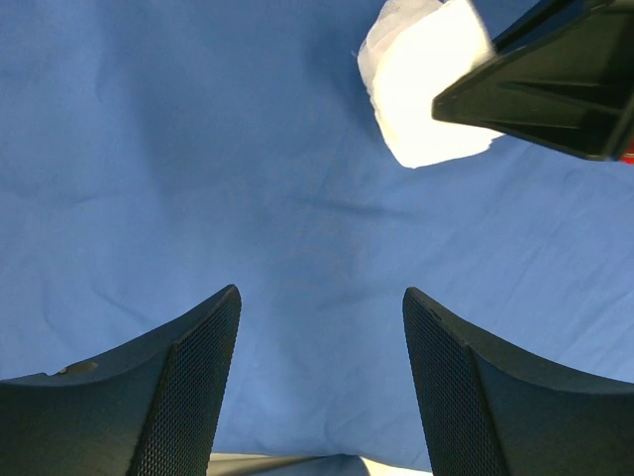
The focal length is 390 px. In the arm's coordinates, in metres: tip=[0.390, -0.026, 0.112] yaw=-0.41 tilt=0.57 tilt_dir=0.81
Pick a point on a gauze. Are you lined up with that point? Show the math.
Gauze: at (426, 89)
Spot straight below the gripper: (287, 223)
Error right in the picture ≈ 0.065 m
Error up in the picture ≈ 0.077 m
Picture right, in the arm's axes = (cos(yaw), sin(yaw)) = (cos(-0.41), sin(-0.41)) = (0.917, -0.399)
Picture up, in the arm's axes = (-sin(yaw), cos(yaw)) = (0.399, 0.917)
Move = error right × picture right + error up × picture up = 0.065 × (0.917, -0.399) + 0.077 × (0.399, 0.917) = (0.090, 0.045) m
New position = tip + move = (0.390, -0.026) + (0.090, 0.045) = (0.480, 0.019) m
Distance to move = √(0.090² + 0.045²) = 0.101 m
Lined up (within 0.02 m)? 0.101 ≥ 0.02, so no
